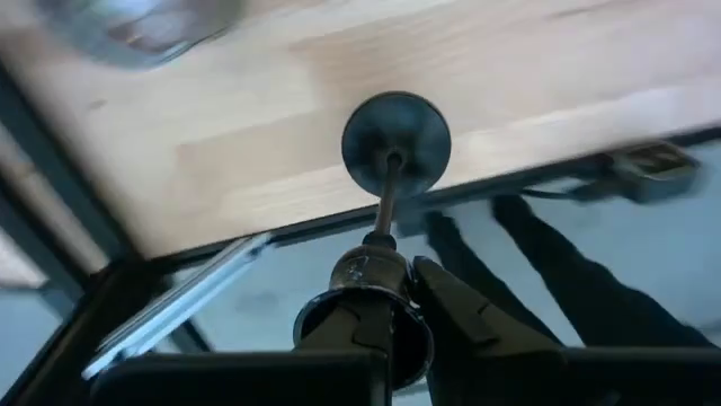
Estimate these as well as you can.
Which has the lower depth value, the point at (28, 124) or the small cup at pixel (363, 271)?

Should be the small cup at pixel (363, 271).

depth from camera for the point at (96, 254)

I'd say 30.9 cm.

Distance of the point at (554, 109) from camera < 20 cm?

no

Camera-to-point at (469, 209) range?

The point at (469, 209) sits about 32.7 cm away.

